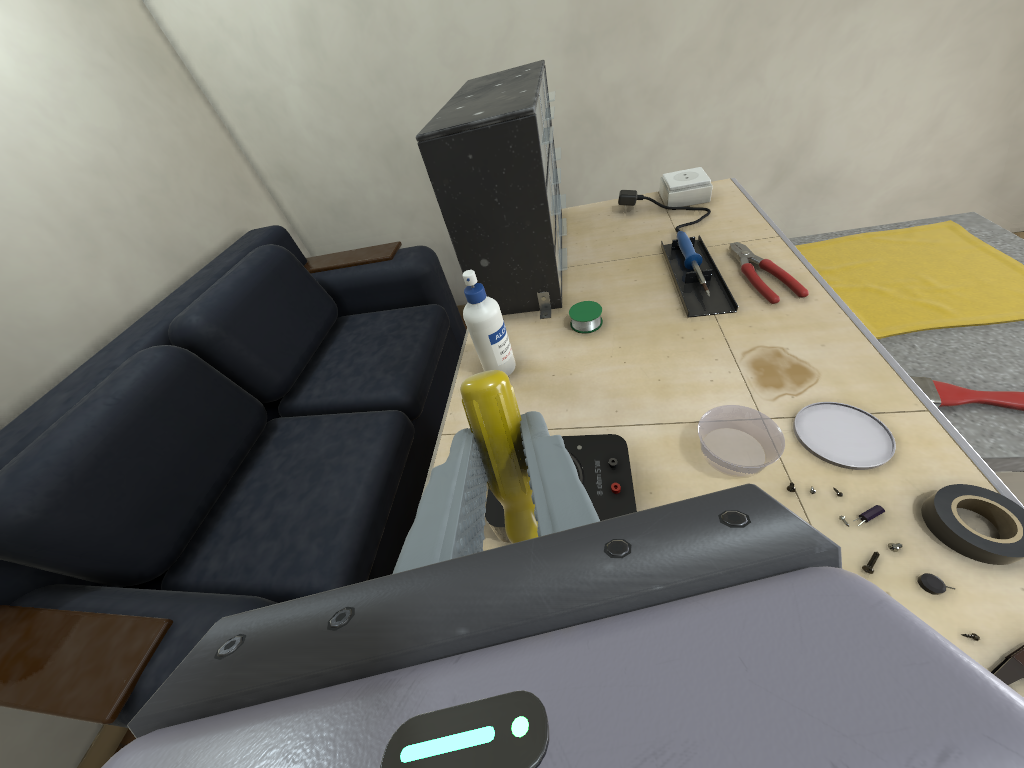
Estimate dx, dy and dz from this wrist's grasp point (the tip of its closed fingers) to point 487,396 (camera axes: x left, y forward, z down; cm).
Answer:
(0.6, -2.6, -2.4)

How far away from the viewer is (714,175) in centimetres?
172.8

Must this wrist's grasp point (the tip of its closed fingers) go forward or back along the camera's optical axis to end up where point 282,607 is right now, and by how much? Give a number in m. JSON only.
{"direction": "back", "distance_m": 0.112}

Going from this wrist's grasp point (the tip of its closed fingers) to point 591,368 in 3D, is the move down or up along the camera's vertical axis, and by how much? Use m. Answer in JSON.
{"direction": "up", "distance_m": 0.052}

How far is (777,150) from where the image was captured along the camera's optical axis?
64.29 inches

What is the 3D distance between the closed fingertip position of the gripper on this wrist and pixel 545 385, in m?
0.358

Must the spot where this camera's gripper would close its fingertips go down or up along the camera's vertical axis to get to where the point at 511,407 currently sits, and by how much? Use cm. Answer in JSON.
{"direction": "up", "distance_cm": 1.9}

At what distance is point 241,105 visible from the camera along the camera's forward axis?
1.691 meters

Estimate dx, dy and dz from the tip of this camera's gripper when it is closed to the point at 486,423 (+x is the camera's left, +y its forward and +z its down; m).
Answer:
(0.007, -0.023, -0.012)

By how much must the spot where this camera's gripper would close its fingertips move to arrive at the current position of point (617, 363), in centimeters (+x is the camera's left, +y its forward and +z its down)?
(-16.0, 35.2, -6.0)

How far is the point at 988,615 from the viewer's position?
0.913 feet

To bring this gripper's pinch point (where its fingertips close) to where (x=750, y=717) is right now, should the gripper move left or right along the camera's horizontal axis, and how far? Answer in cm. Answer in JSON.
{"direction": "right", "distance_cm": 2.8}

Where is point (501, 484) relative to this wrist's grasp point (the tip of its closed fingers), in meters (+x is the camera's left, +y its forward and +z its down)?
(0.000, -0.015, 0.017)

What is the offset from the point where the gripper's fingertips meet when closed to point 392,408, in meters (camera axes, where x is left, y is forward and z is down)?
(0.452, 1.201, 0.064)

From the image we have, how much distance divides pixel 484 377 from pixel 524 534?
7.9cm

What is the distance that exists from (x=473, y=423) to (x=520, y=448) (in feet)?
0.081

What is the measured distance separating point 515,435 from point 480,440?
0.053 ft

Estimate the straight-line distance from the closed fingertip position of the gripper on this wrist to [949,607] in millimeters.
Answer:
393

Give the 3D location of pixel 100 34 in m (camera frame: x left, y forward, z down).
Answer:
(1.494, 1.315, -1.269)

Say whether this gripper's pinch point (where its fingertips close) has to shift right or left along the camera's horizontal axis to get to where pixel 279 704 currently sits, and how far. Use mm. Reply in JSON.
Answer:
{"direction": "left", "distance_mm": 28}
